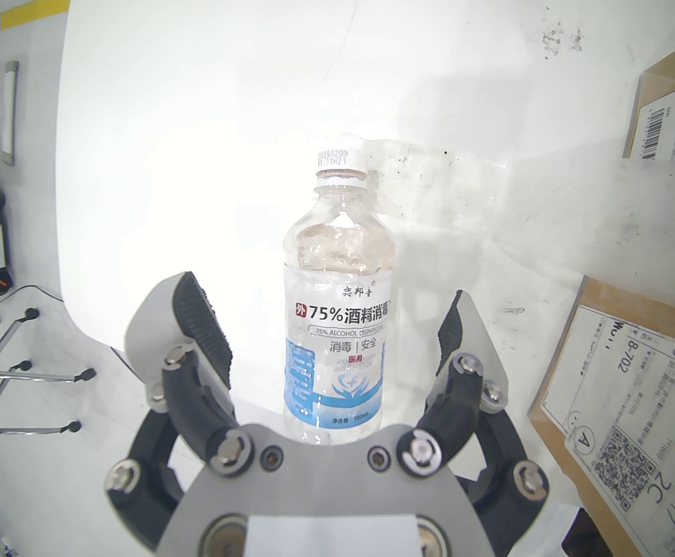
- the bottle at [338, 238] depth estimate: 5.2 in
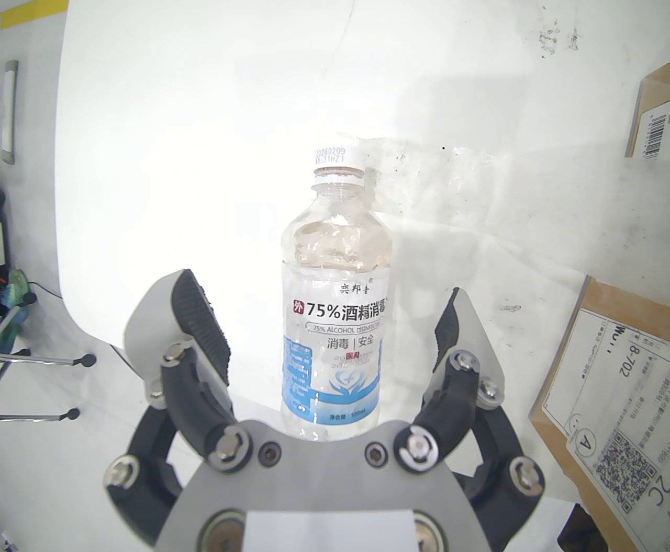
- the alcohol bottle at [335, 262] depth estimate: 5.0 in
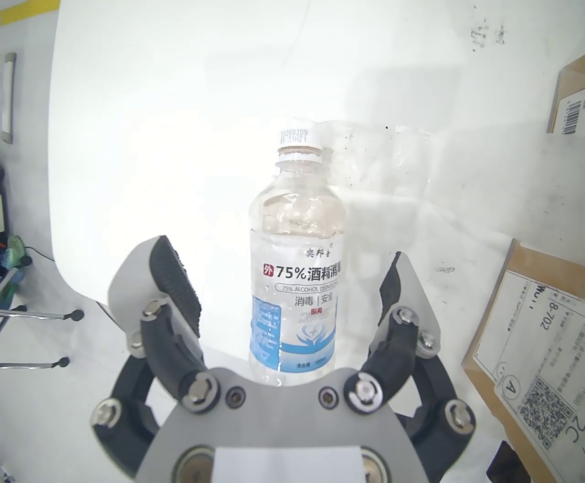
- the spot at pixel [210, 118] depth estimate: 7.2 in
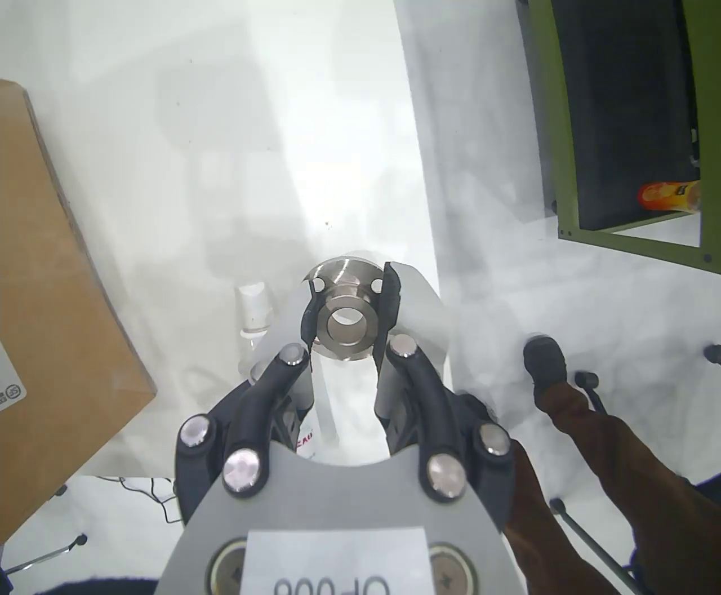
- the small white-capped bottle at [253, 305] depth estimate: 7.0 in
